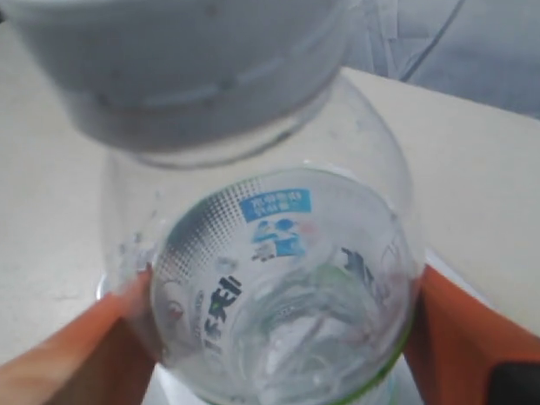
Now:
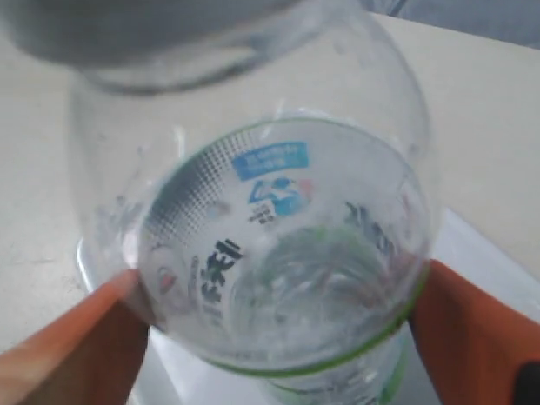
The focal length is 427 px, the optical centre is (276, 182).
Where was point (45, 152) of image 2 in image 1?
[75, 194]
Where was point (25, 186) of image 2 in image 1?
[54, 225]
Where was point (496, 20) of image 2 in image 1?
[502, 89]
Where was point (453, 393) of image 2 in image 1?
on the gripper
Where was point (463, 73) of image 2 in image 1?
[467, 140]
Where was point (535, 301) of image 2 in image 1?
hidden
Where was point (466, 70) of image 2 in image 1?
[469, 137]
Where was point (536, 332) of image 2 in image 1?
on the gripper
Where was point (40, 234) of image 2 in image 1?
[64, 271]
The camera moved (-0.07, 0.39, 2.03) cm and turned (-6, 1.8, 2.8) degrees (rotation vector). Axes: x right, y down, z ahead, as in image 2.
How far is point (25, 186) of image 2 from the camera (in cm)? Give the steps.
Match in image 1: (54, 225)
Lens distortion: small
Corrected for the turn = (54, 225) rotated by (6, -1.8, -2.8) degrees = (39, 192)
Shift in x = 39 − 25 = 14 px
Pixels from centre = 39 − 276 = -237 px
Depth = (focal length × move right − pixels from centre × move ahead) / shift = (427 × (-0.07) − (-237) × 2.03) / 14 = (-29.89 − (-481.11)) / 14 = 451.22 / 14 = 32.2 cm
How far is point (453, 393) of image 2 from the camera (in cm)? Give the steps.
Match in image 1: it moves with the camera, so can't triangulate
Depth by eye ≈ 8.5 cm
